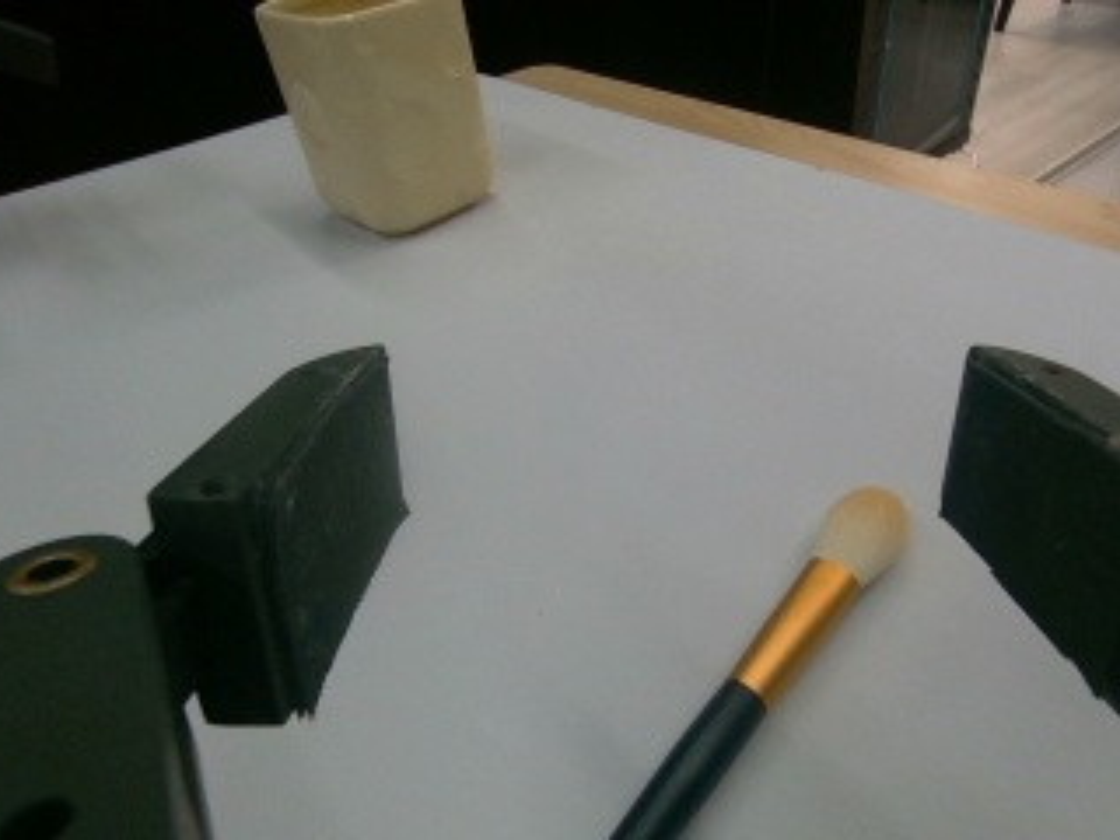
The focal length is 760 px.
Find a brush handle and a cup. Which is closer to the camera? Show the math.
Brush handle: at (708, 747), depth ≈ 17.0 cm
Cup: at (372, 57), depth ≈ 35.3 cm
Depths: 17.0 < 35.3
Answer: brush handle
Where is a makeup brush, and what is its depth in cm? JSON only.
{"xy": [862, 533], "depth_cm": 20.9}
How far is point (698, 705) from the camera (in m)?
0.187
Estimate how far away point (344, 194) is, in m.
0.407
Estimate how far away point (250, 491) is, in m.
0.069
